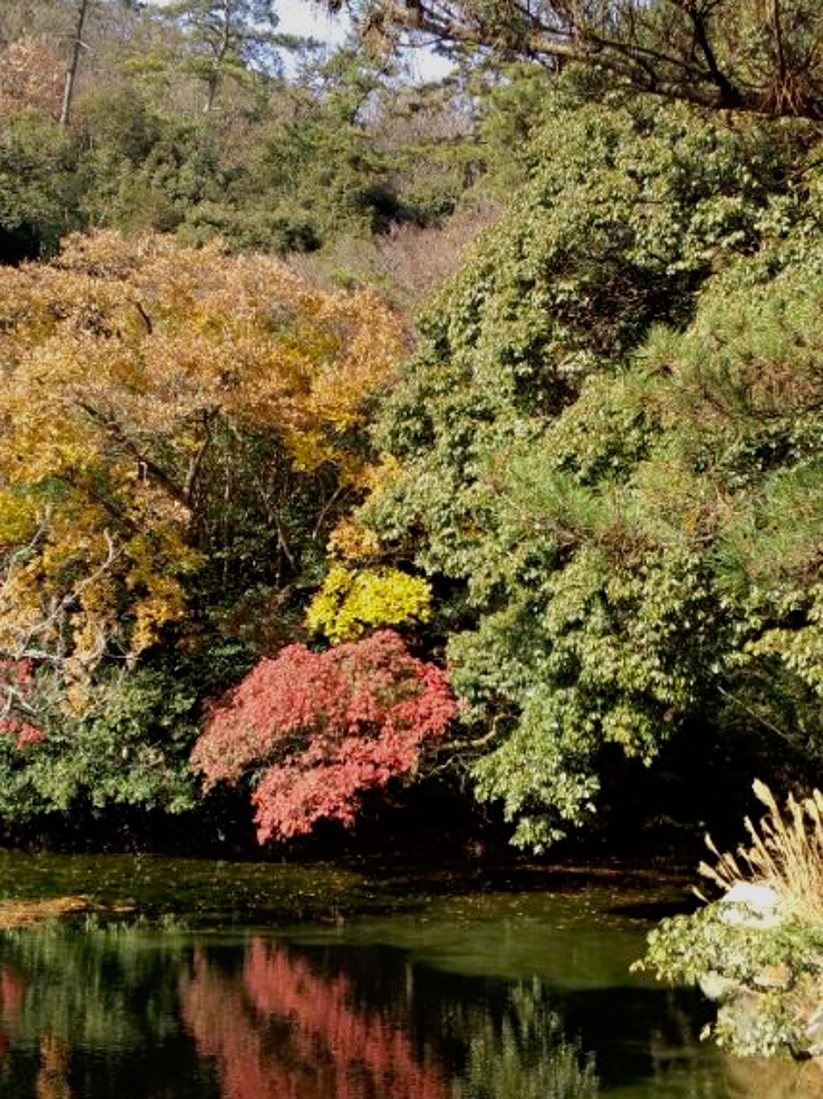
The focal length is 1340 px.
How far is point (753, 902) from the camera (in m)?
6.88
